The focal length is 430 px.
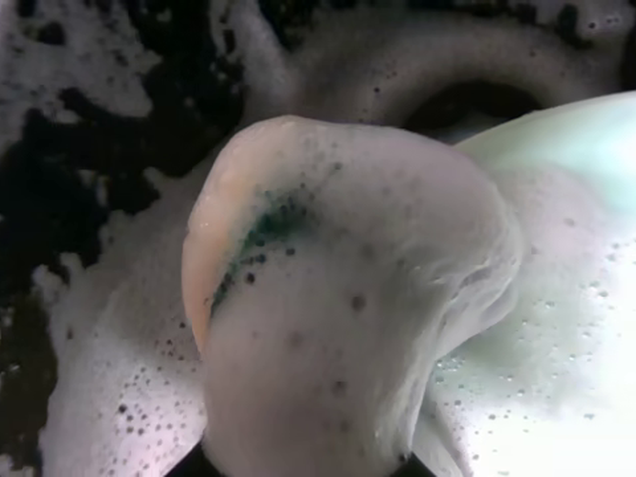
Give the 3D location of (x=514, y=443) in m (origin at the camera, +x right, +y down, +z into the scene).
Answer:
(0.046, 0.048, 0.102)

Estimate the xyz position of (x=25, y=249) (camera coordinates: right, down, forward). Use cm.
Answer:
(-7.2, 0.3, 10.3)

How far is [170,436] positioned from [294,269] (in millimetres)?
57

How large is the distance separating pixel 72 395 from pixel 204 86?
0.271ft

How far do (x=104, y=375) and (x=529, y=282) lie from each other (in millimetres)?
103

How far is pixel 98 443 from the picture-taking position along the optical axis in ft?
0.339

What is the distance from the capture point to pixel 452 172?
8.8 centimetres

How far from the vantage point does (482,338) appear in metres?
0.101

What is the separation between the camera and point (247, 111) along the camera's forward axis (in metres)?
0.099

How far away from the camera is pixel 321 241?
0.081 metres

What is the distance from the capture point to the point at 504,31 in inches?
3.99

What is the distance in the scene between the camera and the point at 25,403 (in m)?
0.105

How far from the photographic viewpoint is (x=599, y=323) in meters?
0.098

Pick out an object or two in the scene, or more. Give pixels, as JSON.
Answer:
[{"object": "foam-soaked sponge", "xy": [337, 292]}]

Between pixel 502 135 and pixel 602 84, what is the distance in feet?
0.100
